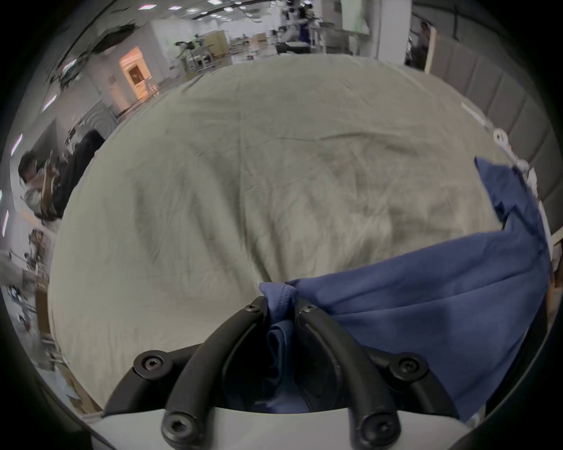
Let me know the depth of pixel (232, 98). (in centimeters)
26.1 cm
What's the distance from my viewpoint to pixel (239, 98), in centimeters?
25.4 cm
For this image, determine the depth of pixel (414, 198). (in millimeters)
118 mm
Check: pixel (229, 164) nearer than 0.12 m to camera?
No
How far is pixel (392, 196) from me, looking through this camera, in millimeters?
122 mm
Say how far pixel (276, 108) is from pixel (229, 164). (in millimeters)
128 mm
